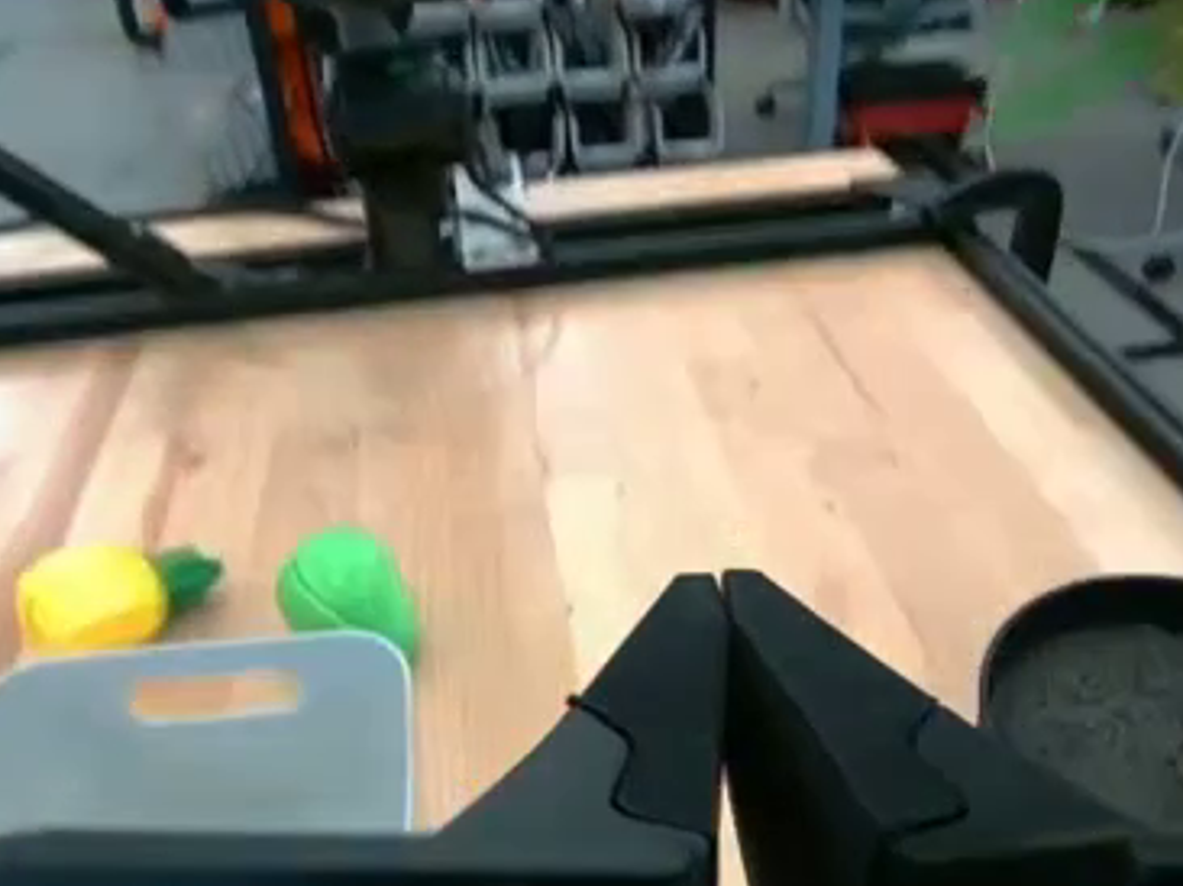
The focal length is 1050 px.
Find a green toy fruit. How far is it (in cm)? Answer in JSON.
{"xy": [337, 577], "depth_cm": 41.1}
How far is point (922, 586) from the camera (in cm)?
44.5
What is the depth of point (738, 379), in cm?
58.2
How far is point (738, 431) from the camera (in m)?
0.545
